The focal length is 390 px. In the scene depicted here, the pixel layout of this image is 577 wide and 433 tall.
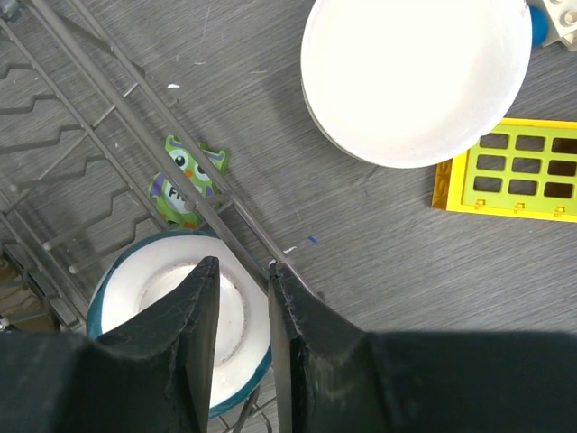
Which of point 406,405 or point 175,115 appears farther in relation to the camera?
point 175,115

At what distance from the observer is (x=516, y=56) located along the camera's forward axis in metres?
0.21

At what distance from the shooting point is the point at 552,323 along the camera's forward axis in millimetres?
308

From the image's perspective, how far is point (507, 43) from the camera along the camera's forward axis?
0.21m

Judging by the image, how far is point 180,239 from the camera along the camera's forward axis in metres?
0.20

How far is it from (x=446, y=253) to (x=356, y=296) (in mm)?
75

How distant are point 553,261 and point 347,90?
21.3 cm

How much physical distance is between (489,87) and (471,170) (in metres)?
0.07

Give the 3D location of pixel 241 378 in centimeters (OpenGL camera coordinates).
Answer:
(-2.4, -8.0, -19.1)

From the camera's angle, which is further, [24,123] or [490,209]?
[24,123]

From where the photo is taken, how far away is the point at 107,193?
0.32m

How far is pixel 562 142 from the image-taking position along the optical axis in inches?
10.67

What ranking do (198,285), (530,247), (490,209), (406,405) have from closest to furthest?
(406,405) < (198,285) < (490,209) < (530,247)

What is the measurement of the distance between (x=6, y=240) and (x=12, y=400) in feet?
1.21

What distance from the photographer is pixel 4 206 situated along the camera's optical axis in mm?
320

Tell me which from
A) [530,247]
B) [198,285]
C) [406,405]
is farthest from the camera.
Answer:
[530,247]

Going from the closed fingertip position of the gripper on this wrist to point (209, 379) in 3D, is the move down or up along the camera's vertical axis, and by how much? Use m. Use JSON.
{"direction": "down", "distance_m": 0.030}

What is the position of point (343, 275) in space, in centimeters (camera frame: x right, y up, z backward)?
(4.3, -4.7, -31.2)

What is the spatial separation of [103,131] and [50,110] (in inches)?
2.00

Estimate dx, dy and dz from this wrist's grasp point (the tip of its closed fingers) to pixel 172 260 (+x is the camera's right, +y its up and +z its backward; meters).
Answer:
(-0.042, -0.003, -0.050)

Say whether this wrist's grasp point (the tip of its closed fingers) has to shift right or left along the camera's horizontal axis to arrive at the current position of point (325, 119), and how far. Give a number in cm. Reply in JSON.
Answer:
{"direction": "right", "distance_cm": 3.7}

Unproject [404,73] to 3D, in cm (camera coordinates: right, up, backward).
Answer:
(6.0, 7.4, -21.0)

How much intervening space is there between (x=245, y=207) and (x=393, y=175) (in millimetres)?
116

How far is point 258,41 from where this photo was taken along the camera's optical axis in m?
0.30

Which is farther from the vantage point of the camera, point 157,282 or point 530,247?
point 530,247

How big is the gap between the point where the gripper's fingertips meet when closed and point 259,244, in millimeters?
165

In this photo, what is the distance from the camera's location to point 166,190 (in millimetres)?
295
